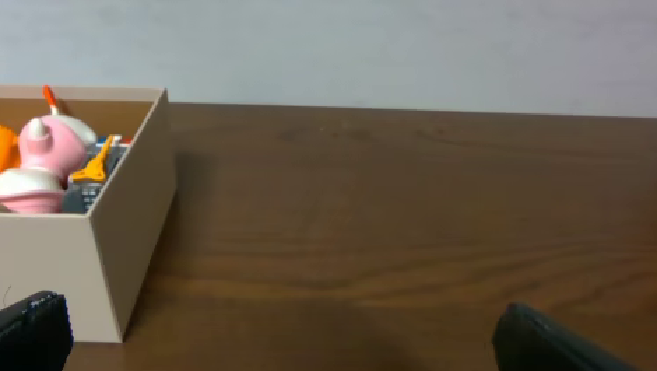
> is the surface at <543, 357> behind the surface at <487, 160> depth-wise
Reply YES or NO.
NO
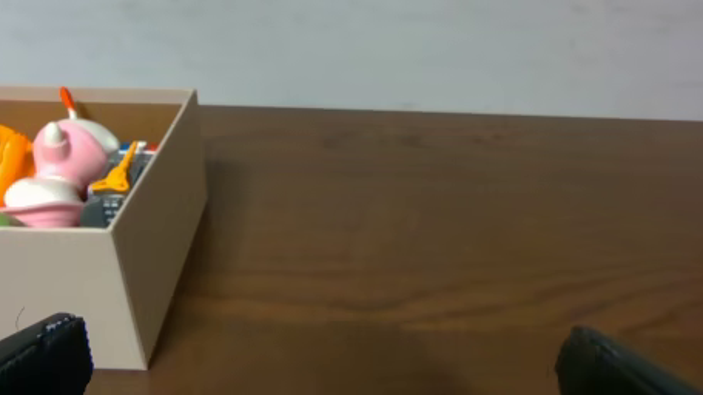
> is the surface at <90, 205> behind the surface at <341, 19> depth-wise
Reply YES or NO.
NO
